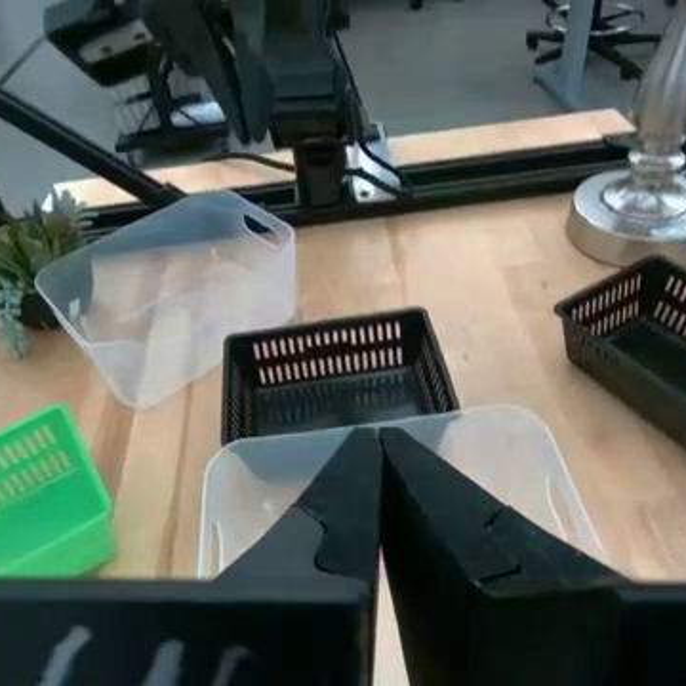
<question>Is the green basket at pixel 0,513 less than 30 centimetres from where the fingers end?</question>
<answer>No.</answer>
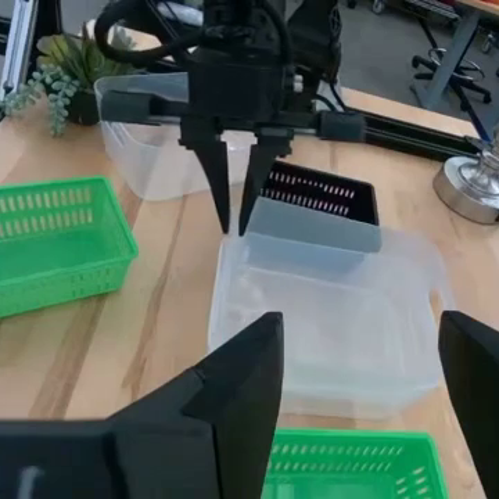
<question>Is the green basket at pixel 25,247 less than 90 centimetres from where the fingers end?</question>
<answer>Yes.</answer>
